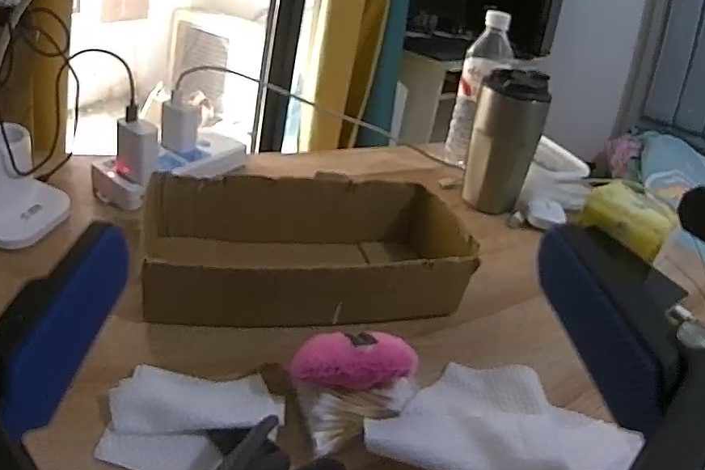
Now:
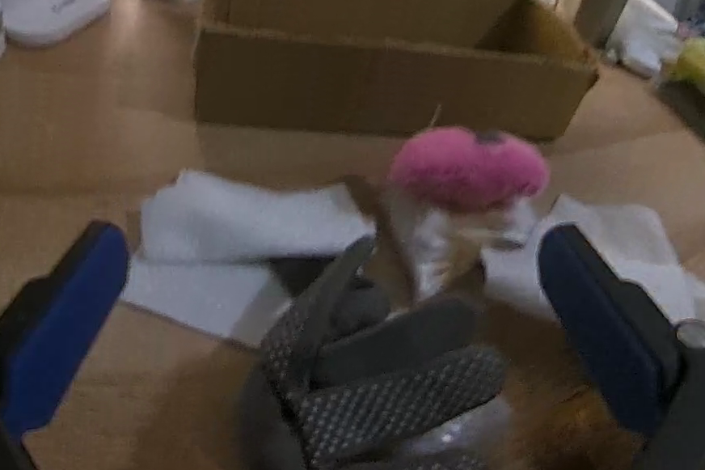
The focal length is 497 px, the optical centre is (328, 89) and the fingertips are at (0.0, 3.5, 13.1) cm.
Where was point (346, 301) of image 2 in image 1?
[257, 461]
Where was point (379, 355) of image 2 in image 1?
out of view
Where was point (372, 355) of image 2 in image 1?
out of view
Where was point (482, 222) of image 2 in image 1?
[365, 399]
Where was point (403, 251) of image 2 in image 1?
[305, 422]
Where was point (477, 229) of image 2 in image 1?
[361, 405]
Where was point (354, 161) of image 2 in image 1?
[271, 352]
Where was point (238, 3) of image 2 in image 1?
[174, 220]
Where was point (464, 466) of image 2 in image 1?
out of view
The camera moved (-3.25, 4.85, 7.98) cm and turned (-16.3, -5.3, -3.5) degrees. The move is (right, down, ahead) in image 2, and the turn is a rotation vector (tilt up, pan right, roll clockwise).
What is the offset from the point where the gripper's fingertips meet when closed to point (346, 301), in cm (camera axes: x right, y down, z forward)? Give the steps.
In image 1: (257, 461)
Lens distortion: too large to triangulate
Estimated depth ~ 15.8 cm
Right of the camera ~ 0.6 cm
Down from the camera ~ 7.2 cm
From the fingertips = (right, down, depth) - fingertips = (0.6, 7.2, 15.8) - (0.0, 3.5, 13.1) = (0.6, 3.7, 2.7) cm
Would the fingertips close on that exact spot? no
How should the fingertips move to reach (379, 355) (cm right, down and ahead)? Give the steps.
In image 1: out of view, so can't triangulate
Estimated depth ~ 13.6 cm
Right of the camera ~ 1.6 cm
Down from the camera ~ 8.1 cm
From the fingertips = (right, down, depth) - fingertips = (1.6, 8.1, 13.6) - (0.0, 3.5, 13.1) = (1.6, 4.6, 0.5) cm
Would the fingertips close on that exact spot? no
